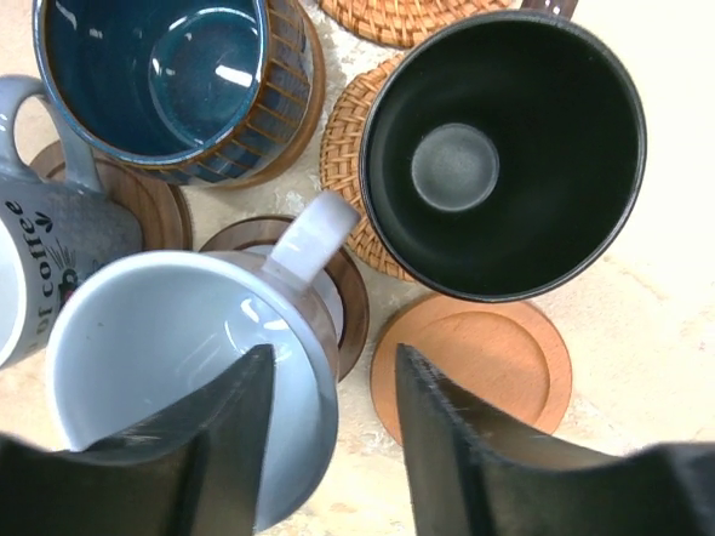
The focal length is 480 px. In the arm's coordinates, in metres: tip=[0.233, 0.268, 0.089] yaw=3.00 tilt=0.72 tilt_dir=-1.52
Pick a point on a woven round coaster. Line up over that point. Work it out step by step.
Woven round coaster: at (398, 23)
Going straight down, the gripper lands at: (332, 355)
Error right in the image ≈ 0.015 m
Error up in the image ≈ 0.118 m
Image right, in the arm's axes = (cos(yaw), sin(yaw)) = (cos(3.00), sin(3.00)) = (-0.990, 0.141)
Image up, in the arm's axes = (-sin(yaw), cos(yaw)) = (-0.141, -0.990)
Move = error right × image right + error up × image up = 0.015 × (-0.990, 0.141) + 0.118 × (-0.141, -0.990) = (-0.031, -0.115) m
Goal = tip + move = (0.233, 0.268) + (-0.031, -0.115) = (0.202, 0.153) m
Length of the move = √((-0.031)² + (-0.115)²) = 0.119 m
Lined up before moving (within 0.02 m)? 0.119 ≥ 0.02, so no
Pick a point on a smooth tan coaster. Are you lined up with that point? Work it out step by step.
Smooth tan coaster: at (503, 351)
Going straight down, the gripper lands at: (332, 355)
Error right in the image ≈ 0.064 m
Error up in the image ≈ -0.017 m
Image right, in the arm's axes = (cos(yaw), sin(yaw)) = (cos(3.00), sin(3.00)) = (-0.990, 0.141)
Image up, in the arm's axes = (-sin(yaw), cos(yaw)) = (-0.141, -0.990)
Move = error right × image right + error up × image up = 0.064 × (-0.990, 0.141) + (-0.017) × (-0.141, -0.990) = (-0.061, 0.026) m
Goal = tip + move = (0.233, 0.268) + (-0.061, 0.026) = (0.172, 0.294) m
Length of the move = √((-0.061)² + 0.026²) = 0.066 m
Lined up (within 0.02 m)? 0.066 ≥ 0.02, so no
